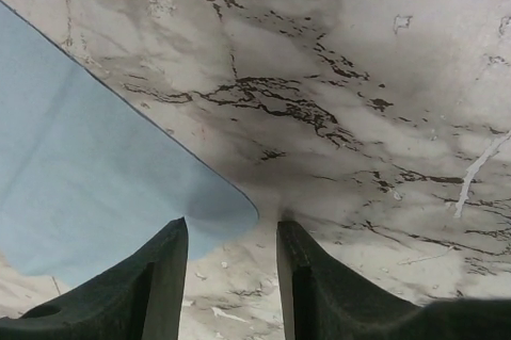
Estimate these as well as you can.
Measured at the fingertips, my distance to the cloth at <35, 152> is 78 mm.
